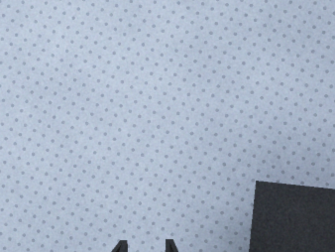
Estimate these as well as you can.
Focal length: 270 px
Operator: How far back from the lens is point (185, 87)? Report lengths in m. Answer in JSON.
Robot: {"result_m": 0.234}
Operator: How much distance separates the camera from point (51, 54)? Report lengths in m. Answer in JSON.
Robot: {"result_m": 0.238}
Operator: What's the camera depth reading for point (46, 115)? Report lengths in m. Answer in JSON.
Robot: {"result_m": 0.237}
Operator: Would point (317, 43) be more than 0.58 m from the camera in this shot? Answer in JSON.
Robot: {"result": false}
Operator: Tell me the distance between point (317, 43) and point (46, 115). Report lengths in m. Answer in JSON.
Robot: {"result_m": 0.239}
